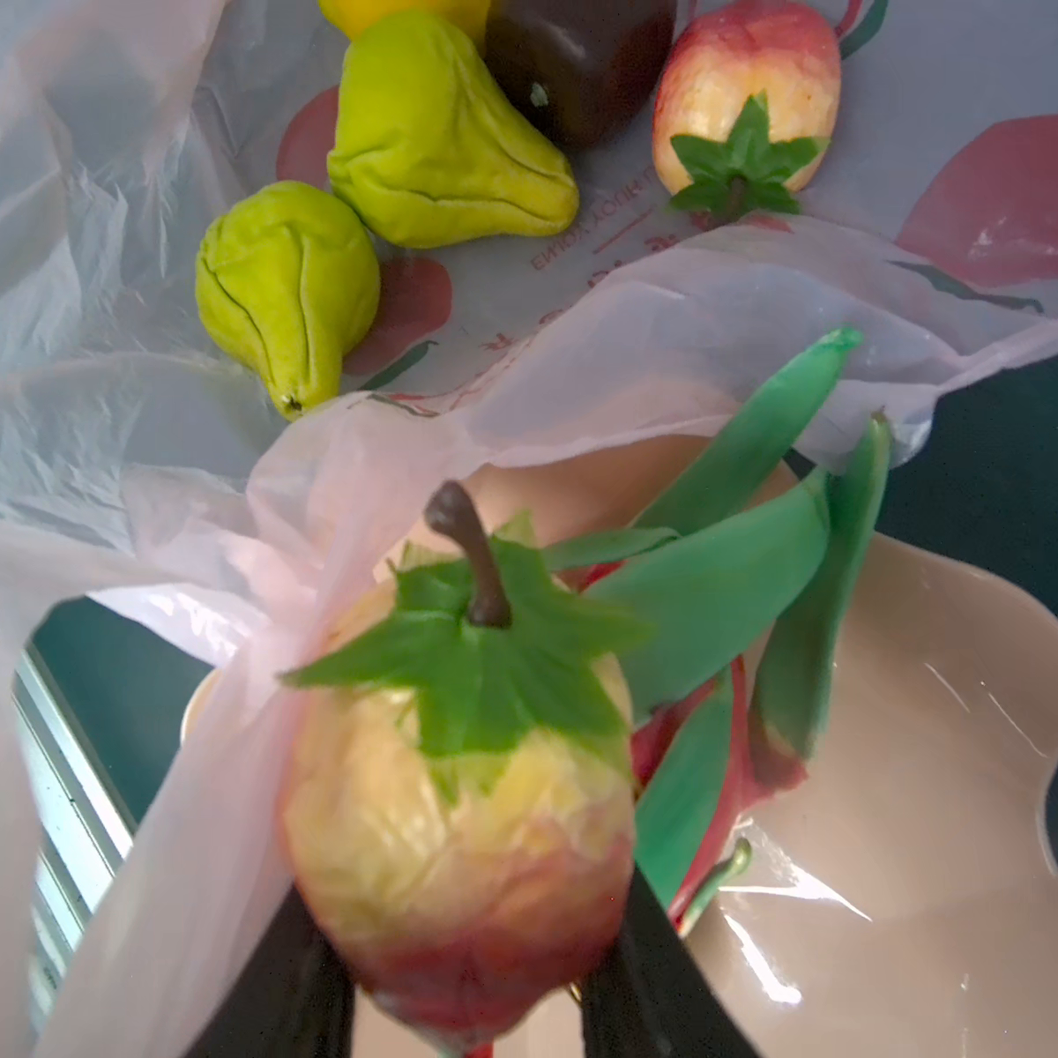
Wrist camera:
Quick check: width of the knobbly green fruit located at [287, 262]?
~68 mm
What is the depth value of the knobbly green fruit located at [287, 262]?
~213 mm
